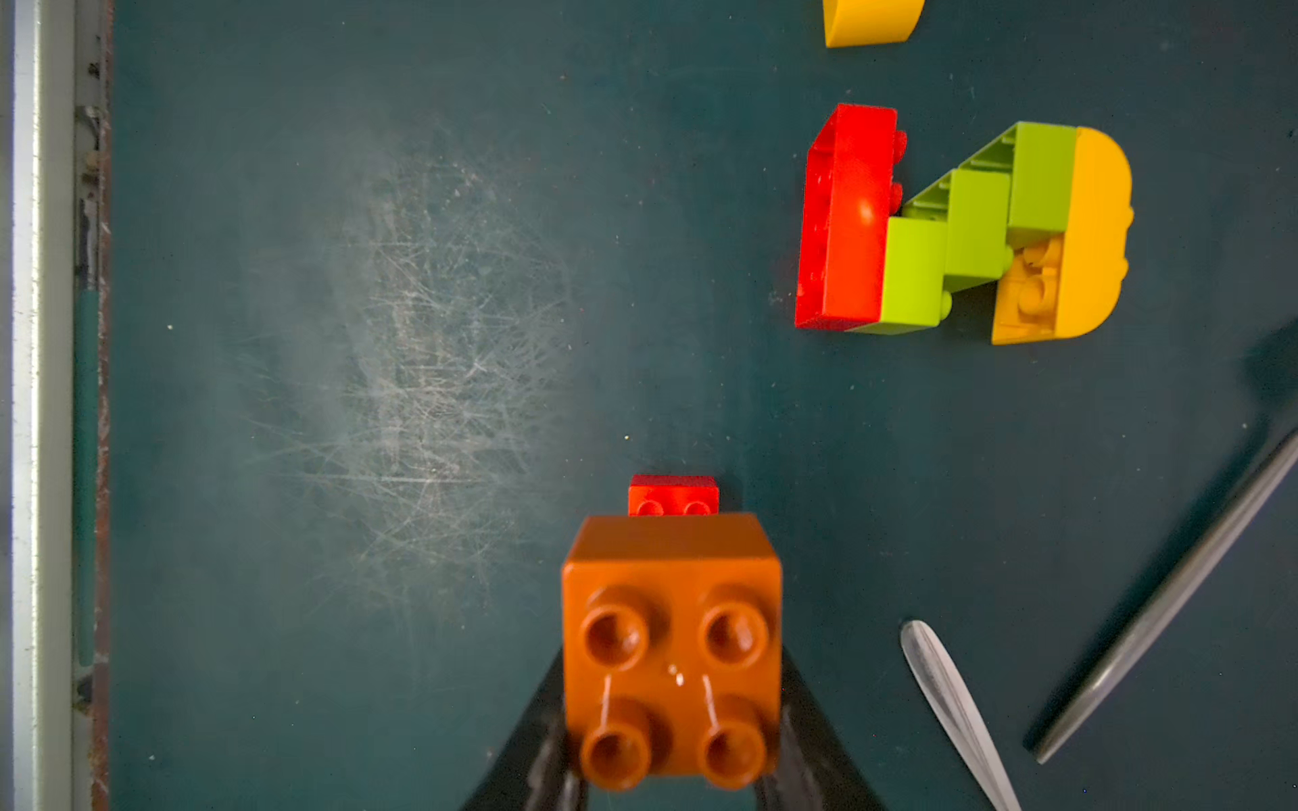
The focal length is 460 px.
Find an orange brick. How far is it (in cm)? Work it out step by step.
Position in the image: (669, 584)
Edges: (564, 652), (781, 651)
Apparent size = sqrt((781 - 564)^2 + (652 - 651)^2) = 217 px
Actual size: about 3.2 cm
Depth = focal length * actual size / apparent size = 460 * 3.2 / 217 = 6.8 cm
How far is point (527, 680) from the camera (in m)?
0.18
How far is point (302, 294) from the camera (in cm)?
17.5
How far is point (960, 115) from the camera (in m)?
0.18
